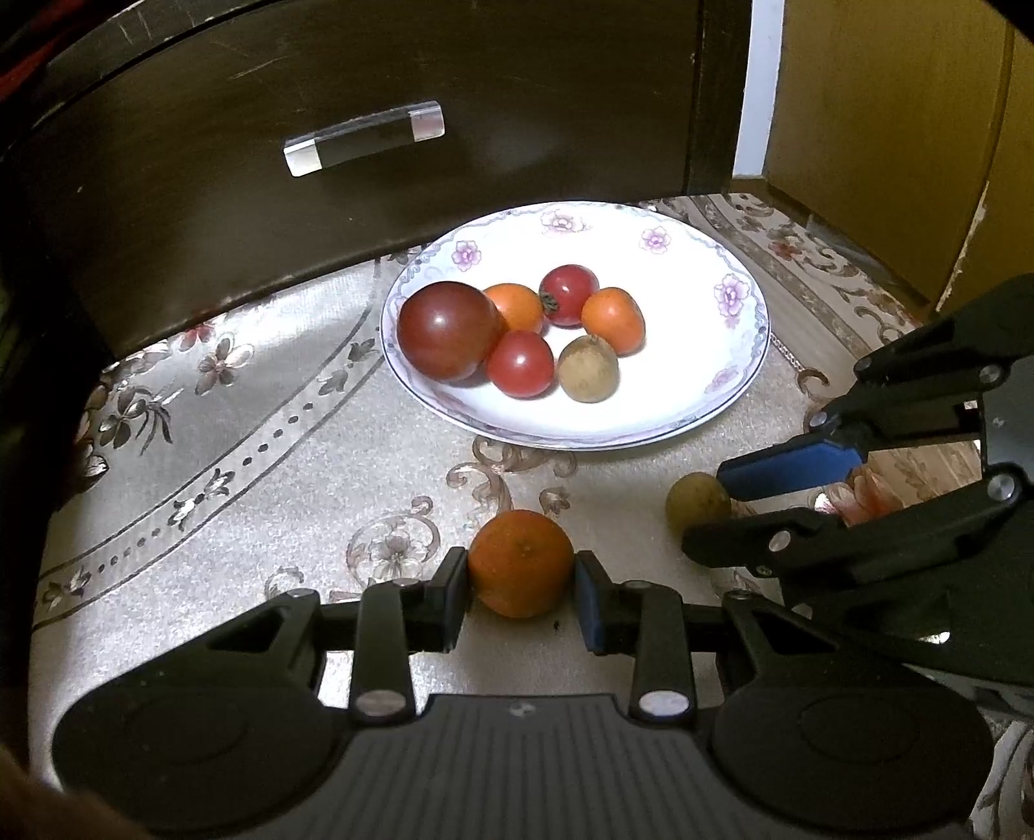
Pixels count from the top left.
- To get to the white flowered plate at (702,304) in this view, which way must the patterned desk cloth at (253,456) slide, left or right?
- right
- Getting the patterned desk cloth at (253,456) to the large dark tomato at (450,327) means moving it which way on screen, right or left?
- right
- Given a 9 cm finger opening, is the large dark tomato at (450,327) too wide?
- nope
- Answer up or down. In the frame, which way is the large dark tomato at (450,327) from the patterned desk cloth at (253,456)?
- up
